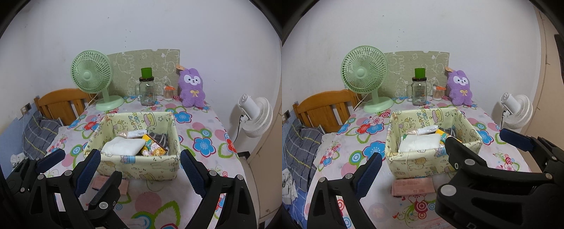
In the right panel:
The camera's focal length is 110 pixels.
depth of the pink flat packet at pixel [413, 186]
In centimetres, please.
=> around 20.5 cm
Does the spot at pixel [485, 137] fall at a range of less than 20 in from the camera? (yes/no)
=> yes
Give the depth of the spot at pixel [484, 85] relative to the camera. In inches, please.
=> around 25.8 in
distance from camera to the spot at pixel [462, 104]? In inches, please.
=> around 22.6 in
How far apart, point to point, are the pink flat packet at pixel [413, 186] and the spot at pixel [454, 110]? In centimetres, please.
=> around 23.8 cm
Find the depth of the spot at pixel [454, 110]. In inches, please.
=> around 12.4 in
